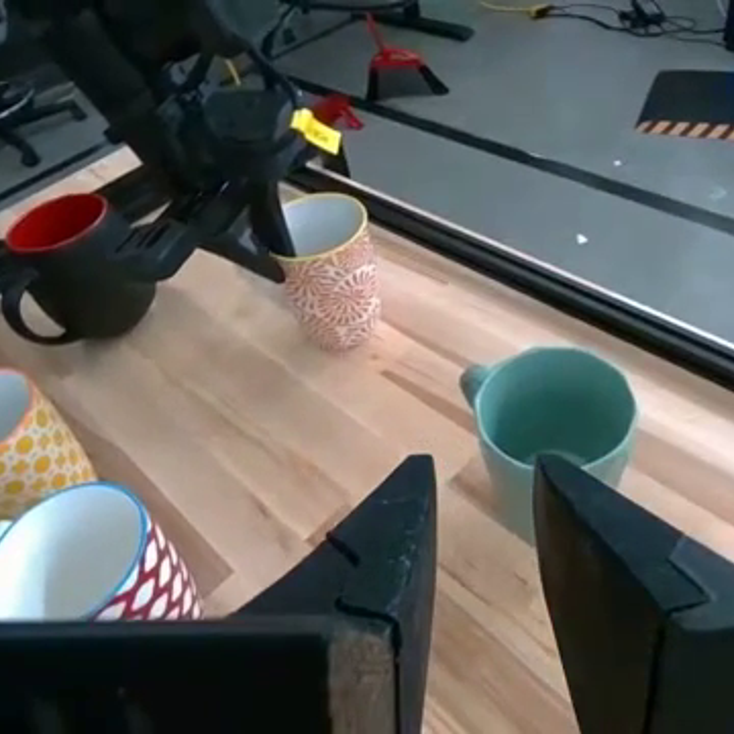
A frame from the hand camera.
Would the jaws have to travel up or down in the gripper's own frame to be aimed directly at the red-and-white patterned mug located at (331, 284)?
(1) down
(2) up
1

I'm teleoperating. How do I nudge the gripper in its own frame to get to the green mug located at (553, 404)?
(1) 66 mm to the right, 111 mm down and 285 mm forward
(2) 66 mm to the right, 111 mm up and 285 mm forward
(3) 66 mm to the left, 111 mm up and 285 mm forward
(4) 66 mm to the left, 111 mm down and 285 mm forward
1

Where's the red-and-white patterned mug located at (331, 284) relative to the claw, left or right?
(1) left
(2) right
1

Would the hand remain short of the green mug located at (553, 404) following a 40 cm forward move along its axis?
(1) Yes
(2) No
2

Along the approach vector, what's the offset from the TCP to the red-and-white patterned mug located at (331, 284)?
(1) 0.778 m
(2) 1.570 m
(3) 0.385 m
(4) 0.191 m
3

